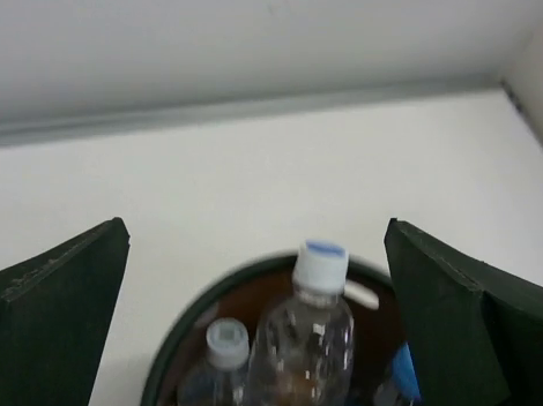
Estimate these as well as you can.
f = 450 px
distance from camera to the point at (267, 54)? 24.2 inches
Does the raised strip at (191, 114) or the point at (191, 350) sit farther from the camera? The raised strip at (191, 114)
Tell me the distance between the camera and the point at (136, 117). 24.9 inches
